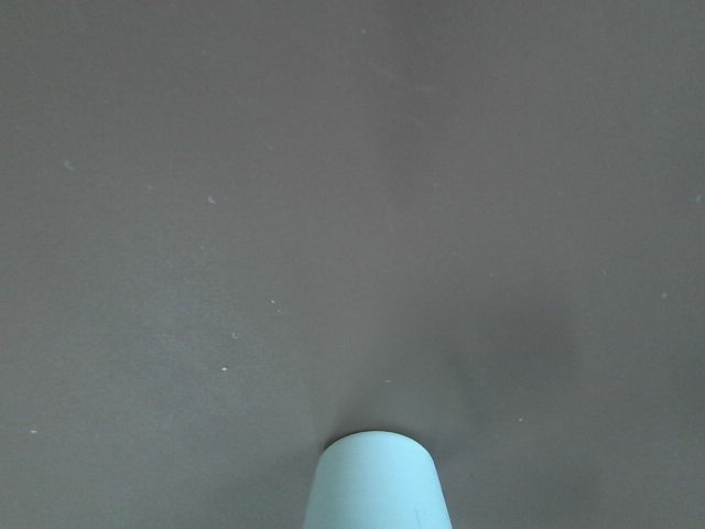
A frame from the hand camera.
Pixel 440,287 is how far from the camera in inches? Answer in a sentence. -> The camera is separated from pixel 440,287 by 6.9 in.
depth of pixel 419,366
I need it in inches. Answer in a sentence. -> Seen from the camera, pixel 419,366 lies at a depth of 7.9 in.
Which is the more distant of pixel 229,352 and pixel 684,216? Answer in a sentence. -> Measured from the camera, the farther of pixel 229,352 and pixel 684,216 is pixel 229,352.
Is pixel 256,343 less than 4 in out from the lens? Return a boolean. -> false
How far is pixel 440,287 located from pixel 229,352 in inches? Tell me briefly. -> Straight-line distance, pixel 440,287 to pixel 229,352: 3.3 in.
Which object lies further away from the lens, pixel 687,252 or pixel 432,143? Answer in a sentence. -> Of pixel 687,252 and pixel 432,143, the one sitting further away is pixel 687,252.
